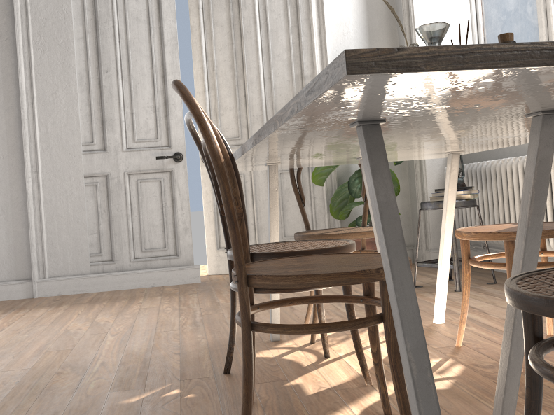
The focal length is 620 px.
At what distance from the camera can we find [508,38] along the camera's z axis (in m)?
1.57

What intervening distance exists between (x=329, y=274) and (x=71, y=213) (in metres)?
3.77

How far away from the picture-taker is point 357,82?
0.75m

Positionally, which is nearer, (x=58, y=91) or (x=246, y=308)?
(x=246, y=308)

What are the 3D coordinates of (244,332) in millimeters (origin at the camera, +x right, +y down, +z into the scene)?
(-74, 281, 1399)

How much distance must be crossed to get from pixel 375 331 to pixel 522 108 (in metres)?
0.75

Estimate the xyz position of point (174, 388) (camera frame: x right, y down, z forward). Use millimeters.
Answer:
(-344, 610, 2101)

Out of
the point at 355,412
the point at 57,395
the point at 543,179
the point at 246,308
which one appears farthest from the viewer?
the point at 57,395

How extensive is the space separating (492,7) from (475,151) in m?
2.42

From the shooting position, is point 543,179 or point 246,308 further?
point 246,308

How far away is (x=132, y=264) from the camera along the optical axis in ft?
15.7

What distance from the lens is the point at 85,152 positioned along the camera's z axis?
15.5 feet

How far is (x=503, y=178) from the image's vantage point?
12.5 feet

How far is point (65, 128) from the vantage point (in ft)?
15.4

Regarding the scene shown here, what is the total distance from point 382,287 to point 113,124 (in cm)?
378

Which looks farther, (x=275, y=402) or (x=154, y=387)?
(x=154, y=387)

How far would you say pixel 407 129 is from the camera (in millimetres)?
1397

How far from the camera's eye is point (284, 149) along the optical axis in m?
1.73

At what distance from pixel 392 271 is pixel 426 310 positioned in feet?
7.08

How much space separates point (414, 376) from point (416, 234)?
4116 mm

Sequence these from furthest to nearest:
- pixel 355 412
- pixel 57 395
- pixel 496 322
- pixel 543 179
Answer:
pixel 496 322, pixel 57 395, pixel 355 412, pixel 543 179

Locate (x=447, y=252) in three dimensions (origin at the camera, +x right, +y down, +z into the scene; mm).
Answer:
(728, 194, 2677)

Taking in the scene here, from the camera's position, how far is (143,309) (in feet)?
12.3
